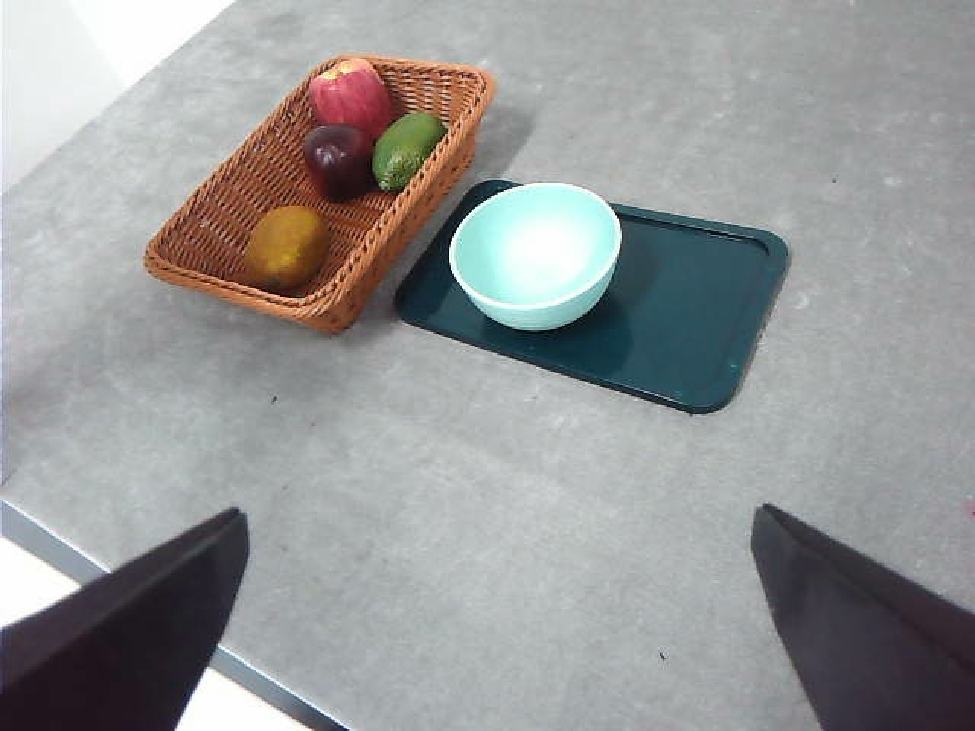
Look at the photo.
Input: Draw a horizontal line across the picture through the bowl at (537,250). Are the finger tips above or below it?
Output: below
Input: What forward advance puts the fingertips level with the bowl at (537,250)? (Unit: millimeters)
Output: 409
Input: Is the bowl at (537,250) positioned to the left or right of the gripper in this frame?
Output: right
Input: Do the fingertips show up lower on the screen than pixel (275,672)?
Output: no
